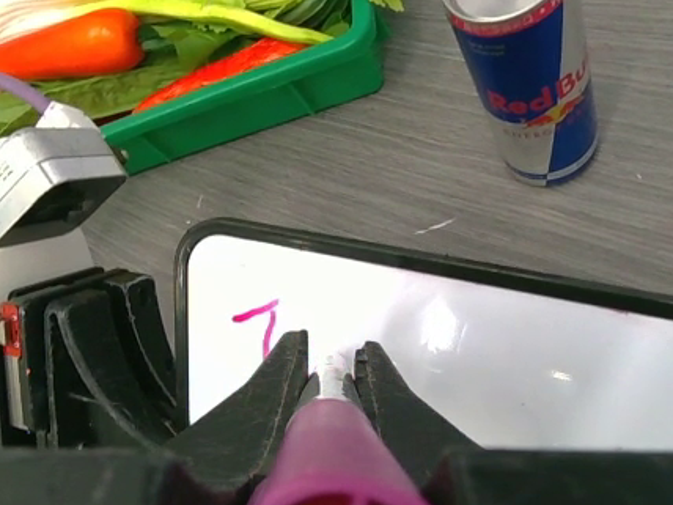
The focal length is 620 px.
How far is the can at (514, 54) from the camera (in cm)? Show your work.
Actual span ≈ 4.9 cm
Endpoints: (465, 61), (585, 44)
Span in pixels = √((585 − 465)² + (61 − 44)²) = 121 px
Distance = focal length × actual span / span in pixels = 620 × 4.9 / 121 = 25.1 cm
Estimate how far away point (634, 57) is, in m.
0.34
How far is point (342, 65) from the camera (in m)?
0.38
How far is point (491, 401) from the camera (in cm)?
18.2
